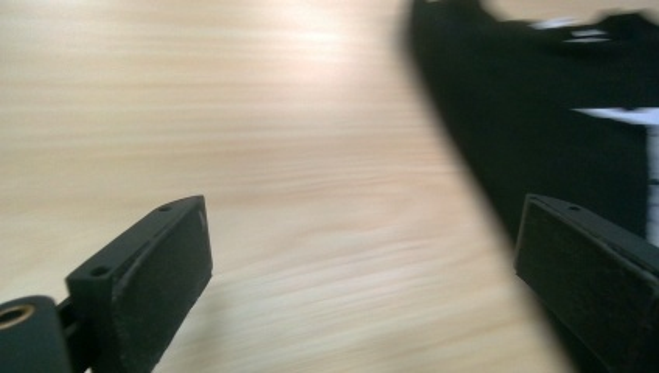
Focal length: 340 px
Figure out the depth difference between the spot at [428, 112] and the closer spot at [552, 292]
Report lengths in centimeters. ~11.8cm
Which one is less deep in the scene, the spot at [655, 171] or the spot at [638, 36]? the spot at [655, 171]
Range to the spot at [182, 120], in centimeters? ~16.0cm
